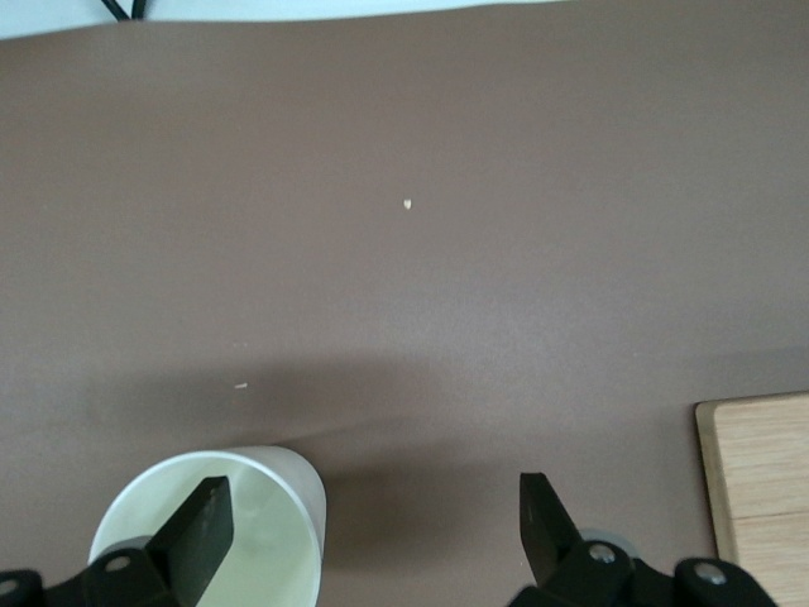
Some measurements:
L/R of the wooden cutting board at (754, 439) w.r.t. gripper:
Right.
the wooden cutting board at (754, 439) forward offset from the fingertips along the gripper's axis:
6.5 centimeters.
